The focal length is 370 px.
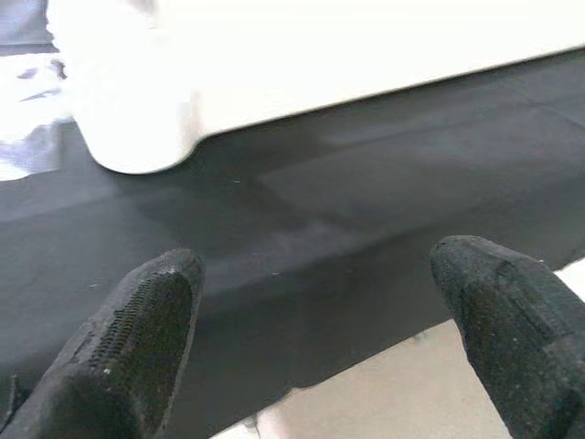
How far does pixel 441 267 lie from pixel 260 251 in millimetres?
106

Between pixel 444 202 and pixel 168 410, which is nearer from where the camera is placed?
pixel 168 410

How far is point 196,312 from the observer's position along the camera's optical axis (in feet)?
0.30

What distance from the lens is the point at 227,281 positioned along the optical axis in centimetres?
17.3

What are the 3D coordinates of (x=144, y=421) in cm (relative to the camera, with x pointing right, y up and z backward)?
(-2.6, -3.5, -6.4)

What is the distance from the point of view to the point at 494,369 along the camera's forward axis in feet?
0.23

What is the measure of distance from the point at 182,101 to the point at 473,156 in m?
0.19

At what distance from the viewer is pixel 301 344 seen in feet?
0.71

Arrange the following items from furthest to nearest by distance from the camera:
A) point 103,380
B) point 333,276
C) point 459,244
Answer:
1. point 333,276
2. point 459,244
3. point 103,380

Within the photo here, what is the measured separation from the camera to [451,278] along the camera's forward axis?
0.294 feet

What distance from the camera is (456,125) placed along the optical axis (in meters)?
0.27

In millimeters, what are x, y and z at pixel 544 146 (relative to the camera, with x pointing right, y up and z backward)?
(182, 53, -260)

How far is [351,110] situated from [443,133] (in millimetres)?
69

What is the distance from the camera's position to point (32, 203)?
19.9 cm

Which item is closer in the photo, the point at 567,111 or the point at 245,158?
the point at 245,158

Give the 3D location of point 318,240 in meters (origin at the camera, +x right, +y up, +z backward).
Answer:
(0.014, -0.010, -0.194)

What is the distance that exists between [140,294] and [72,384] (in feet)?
0.06

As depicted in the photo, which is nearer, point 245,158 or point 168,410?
point 168,410

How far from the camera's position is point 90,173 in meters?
0.22

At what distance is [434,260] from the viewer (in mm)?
101

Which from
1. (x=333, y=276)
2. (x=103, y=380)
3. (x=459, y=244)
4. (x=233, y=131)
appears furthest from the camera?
(x=233, y=131)

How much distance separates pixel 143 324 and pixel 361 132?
0.22m

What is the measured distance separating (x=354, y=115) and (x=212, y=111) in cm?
10.6
